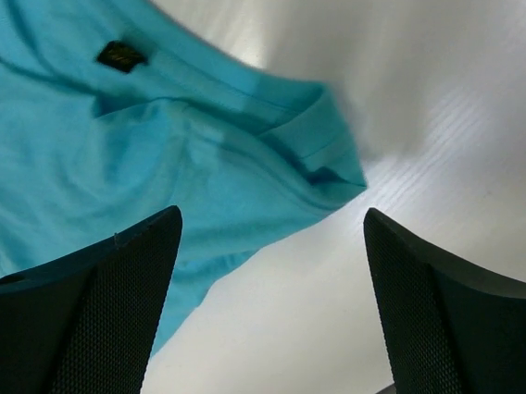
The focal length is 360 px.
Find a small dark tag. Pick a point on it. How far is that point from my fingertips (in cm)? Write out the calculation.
Where the fingertips would meet: at (271, 216), depth ≈ 14.9 cm
Small dark tag: at (120, 54), depth ≈ 15.7 cm
Ahead = object depth - fingertip depth = 15.7 - 14.9 = 0.8 cm
Right of the fingertips ≈ -6.6 cm
Down from the fingertips ≈ -6.9 cm
Straight-line distance = √(ahead² + right² + down²) = √(0.8² + (-6.6)² + (-6.9)²) = 9.6 cm
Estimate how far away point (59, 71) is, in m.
0.18
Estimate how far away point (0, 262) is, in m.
0.27
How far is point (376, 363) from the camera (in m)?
0.23
